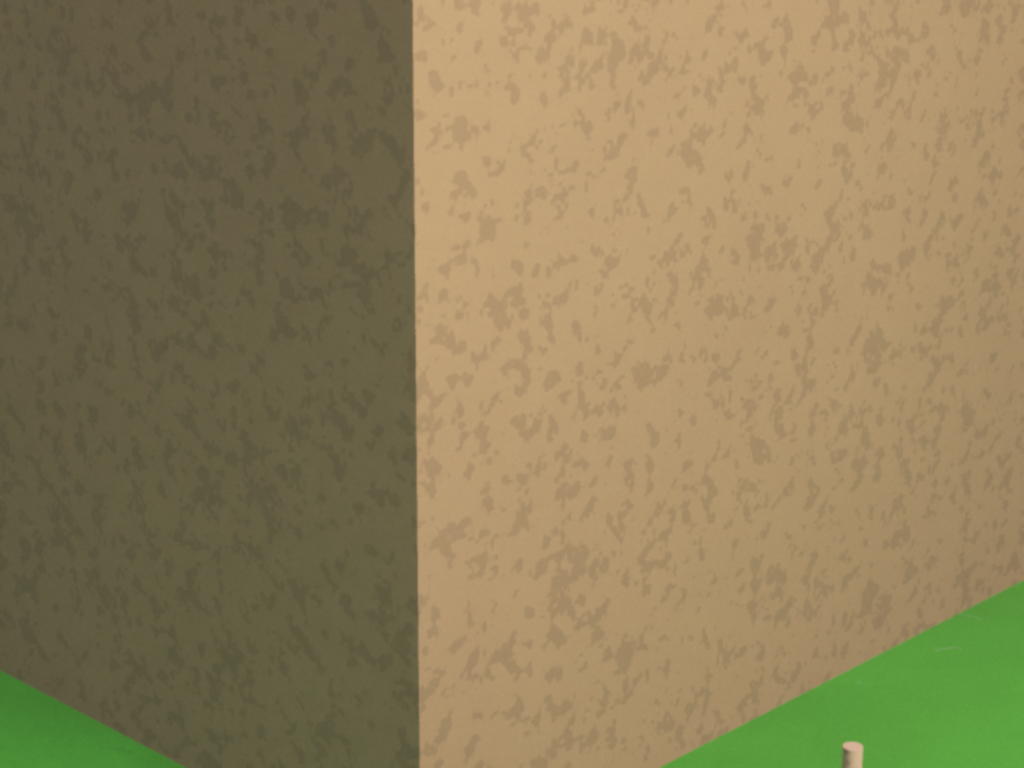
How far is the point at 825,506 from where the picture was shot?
16.54 inches

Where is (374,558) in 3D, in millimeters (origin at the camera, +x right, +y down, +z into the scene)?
(-23, 29, 343)

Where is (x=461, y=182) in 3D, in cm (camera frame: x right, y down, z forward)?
(-0.8, -3.2, 32.5)

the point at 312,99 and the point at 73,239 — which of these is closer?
the point at 312,99

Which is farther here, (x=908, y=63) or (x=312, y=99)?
(x=908, y=63)

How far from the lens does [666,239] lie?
0.365 meters

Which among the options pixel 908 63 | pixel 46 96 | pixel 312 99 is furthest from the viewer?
pixel 908 63

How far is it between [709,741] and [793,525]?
0.046 metres

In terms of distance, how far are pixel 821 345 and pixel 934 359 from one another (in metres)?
0.043

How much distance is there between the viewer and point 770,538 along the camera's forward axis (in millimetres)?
408

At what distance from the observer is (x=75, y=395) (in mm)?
396

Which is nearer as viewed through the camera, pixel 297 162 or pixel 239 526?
pixel 297 162

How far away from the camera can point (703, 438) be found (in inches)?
15.17

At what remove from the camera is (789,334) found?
1.308 ft

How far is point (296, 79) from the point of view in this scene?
0.332m

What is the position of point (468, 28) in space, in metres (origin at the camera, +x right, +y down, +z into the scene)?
(-0.007, -0.055, 0.320)

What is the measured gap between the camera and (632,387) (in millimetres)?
367

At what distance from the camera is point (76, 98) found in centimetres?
37.6

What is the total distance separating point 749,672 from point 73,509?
137 millimetres

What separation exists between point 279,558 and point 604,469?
0.194 feet

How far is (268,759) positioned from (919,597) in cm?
15.7

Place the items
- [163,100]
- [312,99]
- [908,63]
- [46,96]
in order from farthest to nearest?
[908,63] > [46,96] > [163,100] > [312,99]

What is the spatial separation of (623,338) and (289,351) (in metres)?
0.059
